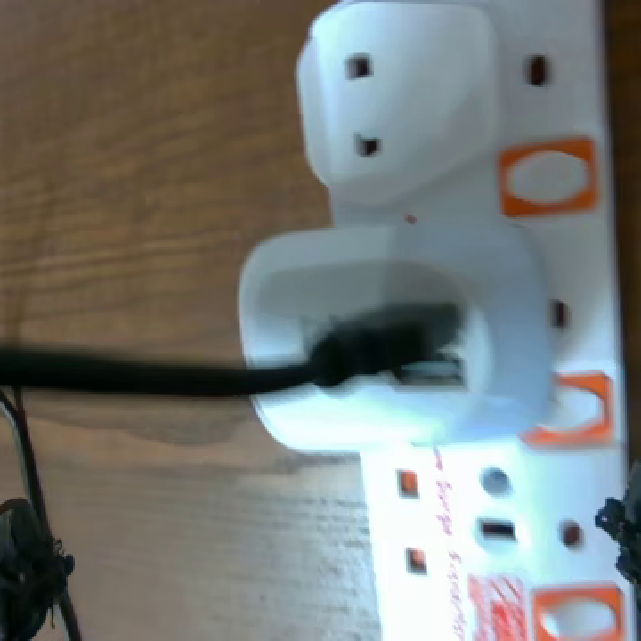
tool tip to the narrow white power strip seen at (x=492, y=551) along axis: 39 millimetres.
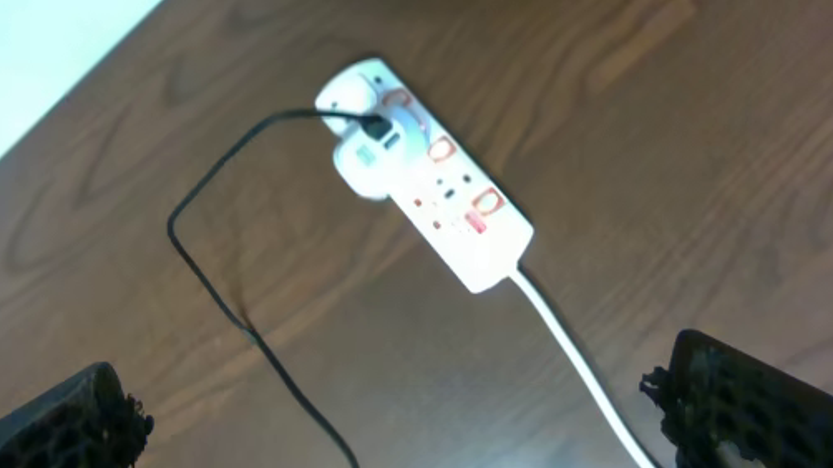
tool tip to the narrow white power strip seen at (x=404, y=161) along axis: 299 millimetres.
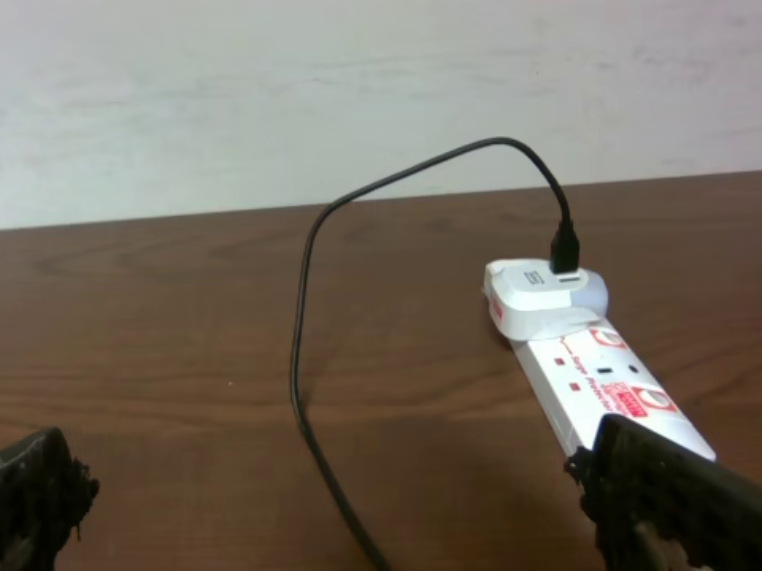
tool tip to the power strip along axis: 177 millimetres.
